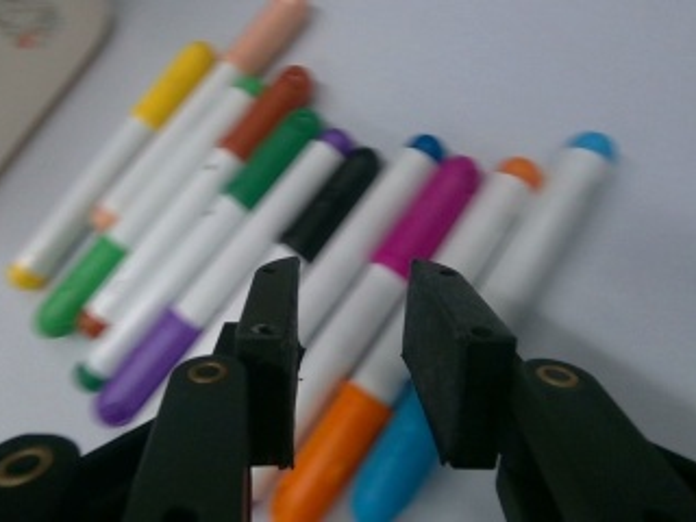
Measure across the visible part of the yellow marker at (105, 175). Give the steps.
Physical size ≈ 13.8 cm
Edges: (18, 286), (209, 46)
Apparent size = sqrt((209 - 18)^2 + (286 - 46)^2) = 307 px
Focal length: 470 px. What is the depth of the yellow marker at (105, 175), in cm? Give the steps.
Distance from the camera = focal length * physical size / apparent size = 470 * 13.8 / 307 = 21.1 cm
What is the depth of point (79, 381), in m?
0.18
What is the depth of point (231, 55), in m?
0.21
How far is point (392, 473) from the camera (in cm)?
13.4
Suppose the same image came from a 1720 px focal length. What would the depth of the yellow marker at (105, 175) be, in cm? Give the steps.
Distance from the camera = focal length * physical size / apparent size = 1720 * 13.8 / 307 = 77.3 cm
